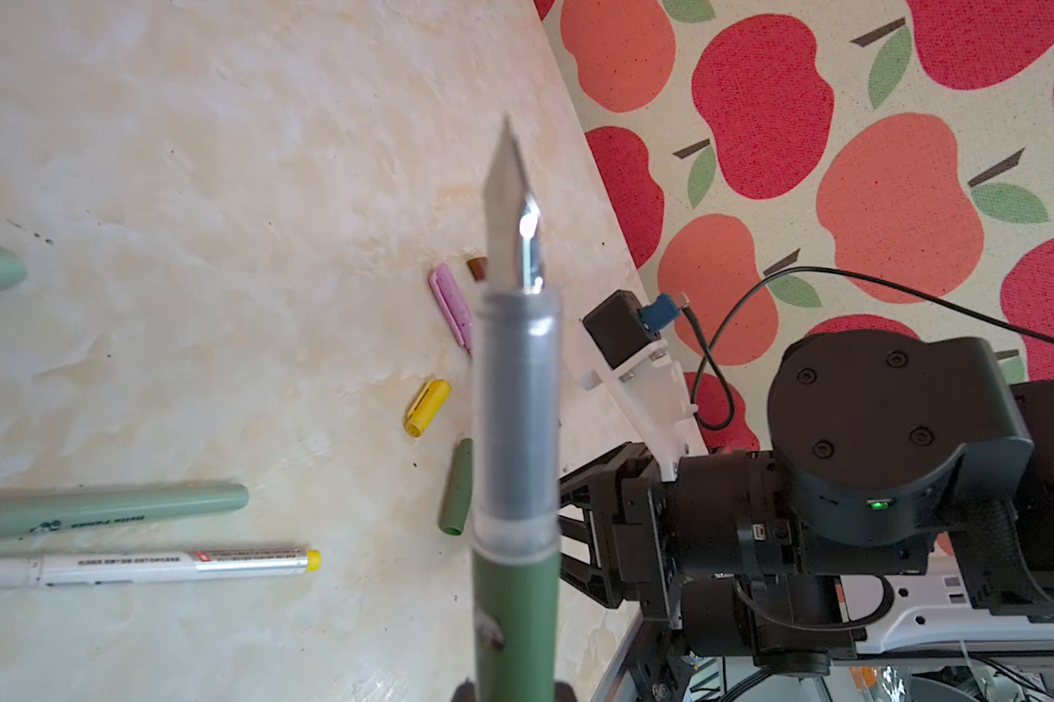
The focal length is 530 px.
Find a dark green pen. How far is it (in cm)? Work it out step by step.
Position in the image: (515, 596)
Edges: (473, 503), (558, 503)
Span in the image = 558 − 473 = 85 px
Actual span ≈ 1.1 cm
Distance from the camera = focal length × actual span / span in the image = 530 × 1.1 / 85 = 6.9 cm
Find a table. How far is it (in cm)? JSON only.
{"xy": [90, 102], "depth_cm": 23.3}
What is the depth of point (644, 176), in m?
0.710
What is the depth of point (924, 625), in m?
0.380
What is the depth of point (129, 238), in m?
0.231
